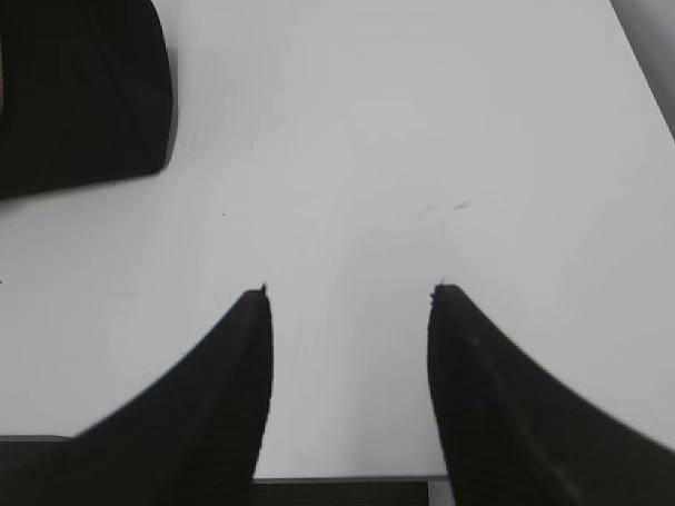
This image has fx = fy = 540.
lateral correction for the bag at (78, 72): left
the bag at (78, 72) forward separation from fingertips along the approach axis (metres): 0.247
